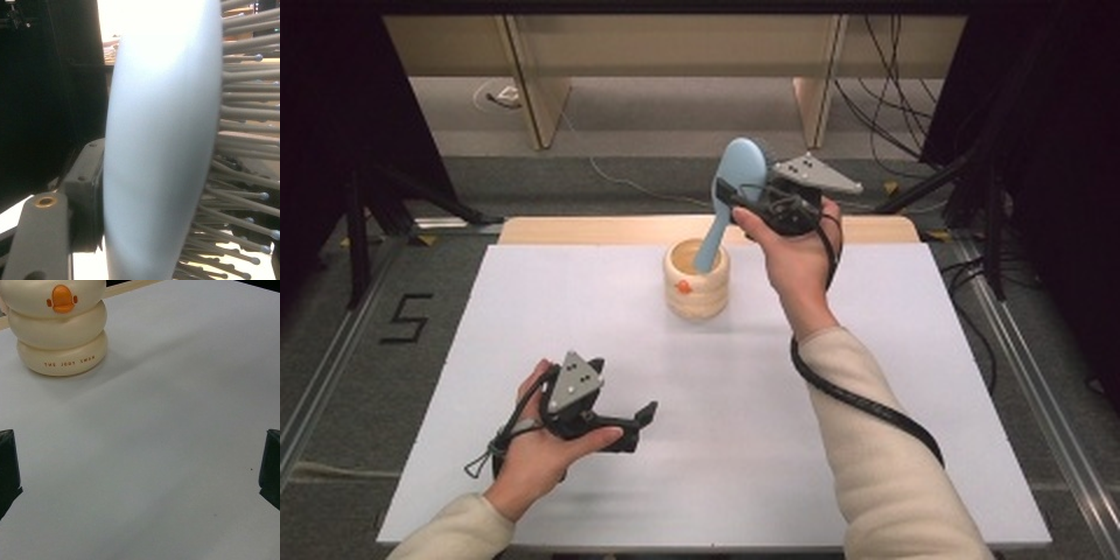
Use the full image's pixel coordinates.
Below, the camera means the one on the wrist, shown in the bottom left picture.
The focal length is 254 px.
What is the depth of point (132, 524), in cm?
17.2
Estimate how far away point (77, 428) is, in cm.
23.2
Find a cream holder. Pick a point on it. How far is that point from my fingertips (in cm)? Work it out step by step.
Where the fingertips would meet: at (140, 436), depth: about 11.4 cm
Cream holder: at (60, 329), depth: about 23.7 cm
Ahead = object depth - fingertip depth = 23.7 - 11.4 = 12.3 cm
Right of the fingertips: about -6.5 cm
Down from the fingertips: about -9.2 cm
Total distance = sqrt(ahead^2 + right^2 + down^2) = sqrt(12.3^2 + (-6.5)^2 + (-9.2)^2) = 16.7 cm
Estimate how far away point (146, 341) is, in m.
0.340
